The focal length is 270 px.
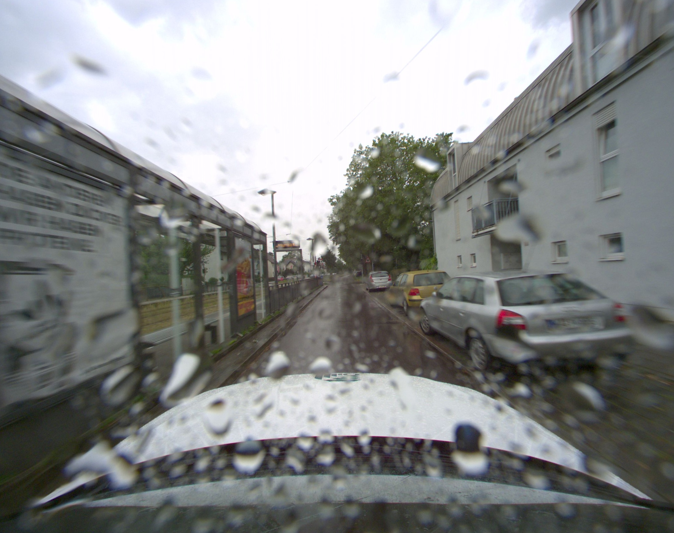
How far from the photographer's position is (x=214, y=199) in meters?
5.79

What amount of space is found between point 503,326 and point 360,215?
22.5m

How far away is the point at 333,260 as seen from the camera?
62469 millimetres

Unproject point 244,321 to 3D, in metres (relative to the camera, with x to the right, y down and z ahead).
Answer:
(-2.14, 1.25, 6.25)

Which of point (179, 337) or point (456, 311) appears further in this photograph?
point (456, 311)

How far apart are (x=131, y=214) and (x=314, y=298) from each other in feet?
45.3

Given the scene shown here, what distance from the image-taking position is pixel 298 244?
55.5 feet

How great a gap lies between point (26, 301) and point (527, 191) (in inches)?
806

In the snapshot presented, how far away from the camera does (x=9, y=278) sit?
25.5 m

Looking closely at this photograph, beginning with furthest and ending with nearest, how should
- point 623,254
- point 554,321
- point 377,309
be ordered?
1. point 377,309
2. point 623,254
3. point 554,321

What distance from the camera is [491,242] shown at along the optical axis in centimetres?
1256

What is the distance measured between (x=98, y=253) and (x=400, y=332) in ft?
102

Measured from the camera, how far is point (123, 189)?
2.93 m

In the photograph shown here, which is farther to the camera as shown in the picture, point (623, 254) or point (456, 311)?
point (623, 254)

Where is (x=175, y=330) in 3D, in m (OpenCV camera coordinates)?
(-2.46, 0.96, 4.11)

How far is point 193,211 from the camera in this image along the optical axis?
14.0ft

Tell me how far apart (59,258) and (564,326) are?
35055 millimetres

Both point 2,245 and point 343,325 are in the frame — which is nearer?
point 343,325

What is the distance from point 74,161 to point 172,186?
141 cm

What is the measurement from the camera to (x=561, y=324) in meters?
3.26

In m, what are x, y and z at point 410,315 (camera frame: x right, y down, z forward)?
(2.41, 1.60, 9.01)

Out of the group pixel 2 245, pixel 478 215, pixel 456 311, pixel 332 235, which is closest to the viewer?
pixel 456 311

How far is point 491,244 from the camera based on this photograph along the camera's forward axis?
12.6 meters
